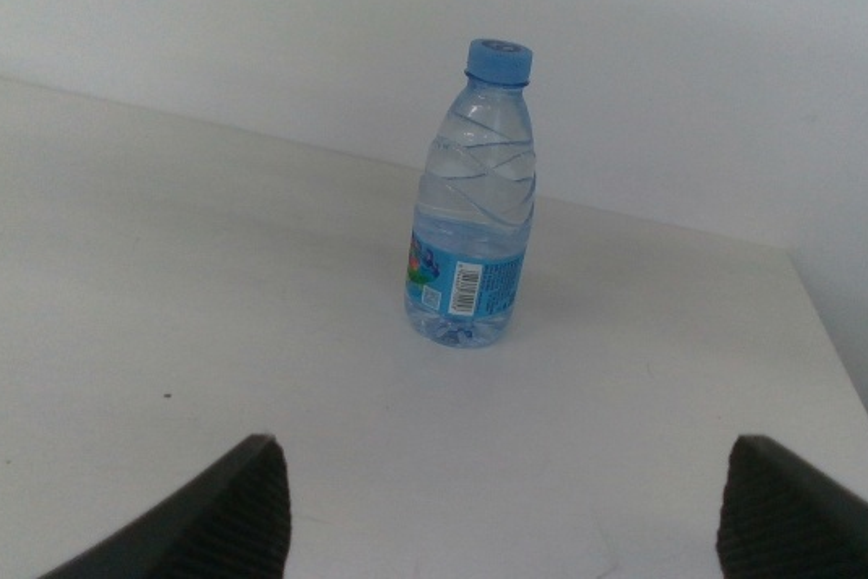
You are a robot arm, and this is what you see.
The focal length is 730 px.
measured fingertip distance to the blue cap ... 273 millimeters
